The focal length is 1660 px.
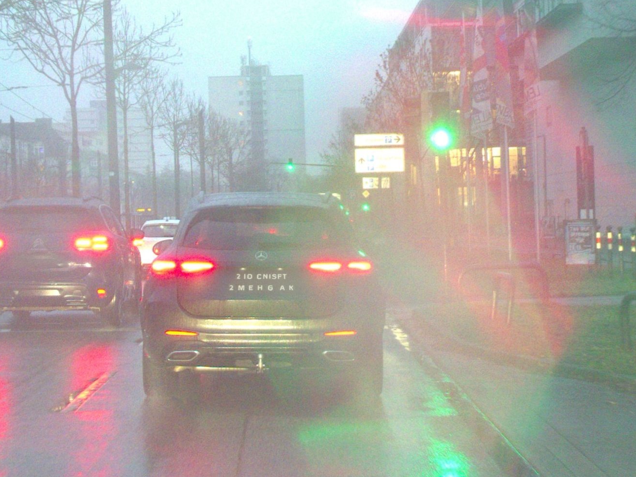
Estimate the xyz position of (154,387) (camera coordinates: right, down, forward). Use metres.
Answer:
(-1.17, 1.06, 11.84)

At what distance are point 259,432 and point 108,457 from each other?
3.53ft

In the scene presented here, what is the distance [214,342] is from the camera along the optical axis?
11838 millimetres

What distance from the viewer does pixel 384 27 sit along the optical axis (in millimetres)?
66395

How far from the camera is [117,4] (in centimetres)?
4731

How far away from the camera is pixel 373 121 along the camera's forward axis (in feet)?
219

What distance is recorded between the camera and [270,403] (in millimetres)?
11850

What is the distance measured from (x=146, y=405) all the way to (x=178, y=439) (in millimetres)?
404

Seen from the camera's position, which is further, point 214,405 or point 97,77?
point 97,77

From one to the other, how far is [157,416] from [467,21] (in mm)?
55676

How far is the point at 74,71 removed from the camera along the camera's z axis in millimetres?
46211

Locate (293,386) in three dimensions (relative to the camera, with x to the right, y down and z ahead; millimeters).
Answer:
(-177, 1046, 11822)

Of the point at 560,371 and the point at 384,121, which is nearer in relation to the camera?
the point at 560,371

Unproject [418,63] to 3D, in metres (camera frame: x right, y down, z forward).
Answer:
(4.03, -6.97, 66.47)

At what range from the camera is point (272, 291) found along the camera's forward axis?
468 inches

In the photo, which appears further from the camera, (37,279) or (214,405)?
(37,279)

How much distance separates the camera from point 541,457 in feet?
32.3

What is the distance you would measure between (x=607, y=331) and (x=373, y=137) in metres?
50.1

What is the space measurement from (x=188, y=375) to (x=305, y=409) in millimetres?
865

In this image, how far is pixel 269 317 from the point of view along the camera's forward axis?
11.9 m

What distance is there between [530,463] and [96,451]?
340 centimetres

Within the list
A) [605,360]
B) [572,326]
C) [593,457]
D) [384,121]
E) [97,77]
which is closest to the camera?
[593,457]

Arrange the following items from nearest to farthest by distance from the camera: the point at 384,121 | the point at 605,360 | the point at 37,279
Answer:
1. the point at 605,360
2. the point at 37,279
3. the point at 384,121
